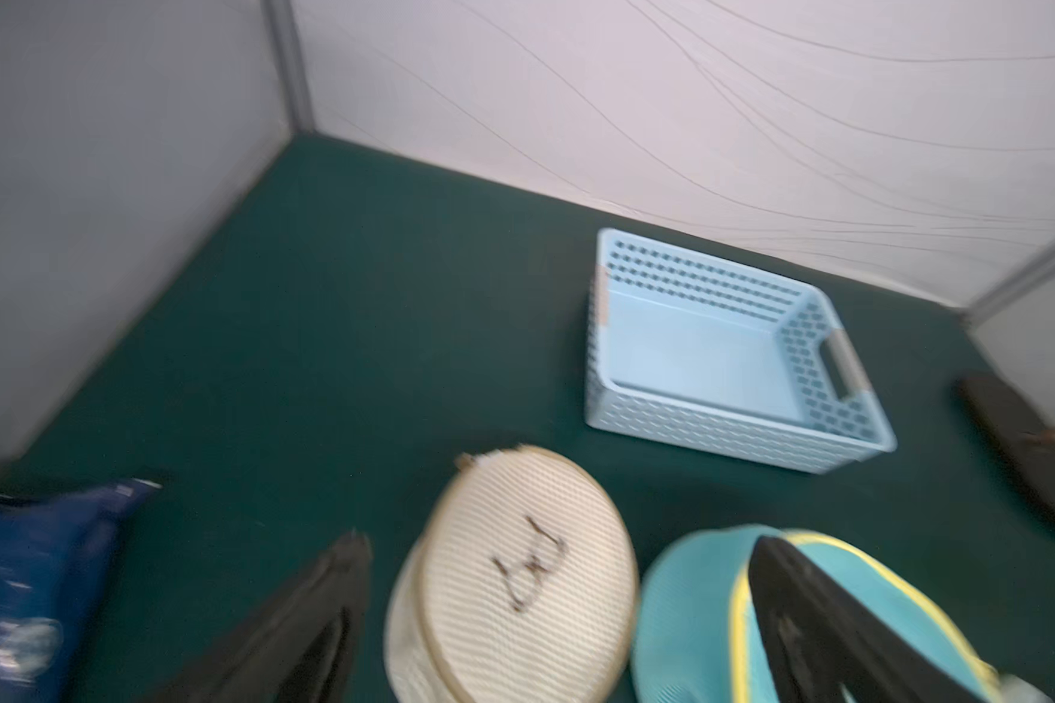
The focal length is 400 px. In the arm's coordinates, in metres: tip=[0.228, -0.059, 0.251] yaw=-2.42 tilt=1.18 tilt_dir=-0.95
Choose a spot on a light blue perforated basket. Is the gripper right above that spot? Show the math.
Light blue perforated basket: pixel (724, 367)
Going straight down, the gripper lands at: (484, 638)
Gap right in the image ≈ 0.267 m
Gap up in the image ≈ 0.262 m
Image right, in the arm's axes = (cos(yaw), sin(yaw)) = (cos(-2.42), sin(-2.42)) = (-0.751, -0.661)
Image up, in the arm's axes = (-sin(yaw), cos(yaw)) = (0.661, -0.751)
Move = gap right × image right + gap up × image up = 0.267 × (-0.751, -0.661) + 0.262 × (0.661, -0.751) = (-0.027, -0.373) m
New position = tip + move = (0.228, -0.059) + (-0.027, -0.373) = (0.201, -0.432) m
Length of the move = √((-0.027)² + (-0.373)²) = 0.374 m
Lined up (within 0.02 m)? 0.374 ≥ 0.02, so no
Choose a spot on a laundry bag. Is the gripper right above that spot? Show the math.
Laundry bag: pixel (512, 609)
Going straight down, the gripper lands at: (484, 638)
Gap right in the image ≈ 0.015 m
Gap up in the image ≈ 0.014 m
Image right, in the arm's axes = (cos(yaw), sin(yaw)) = (cos(-2.42), sin(-2.42)) = (-0.751, -0.661)
Image up, in the arm's axes = (-sin(yaw), cos(yaw)) = (0.661, -0.751)
Move = gap right × image right + gap up × image up = 0.015 × (-0.751, -0.661) + 0.014 × (0.661, -0.751) = (-0.002, -0.020) m
New position = tip + move = (0.228, -0.059) + (-0.002, -0.020) = (0.226, -0.079) m
Length of the move = √((-0.002)² + (-0.020)²) = 0.02010 m
Lined up (within 0.02 m)? 0.02010 ≥ 0.02, so no
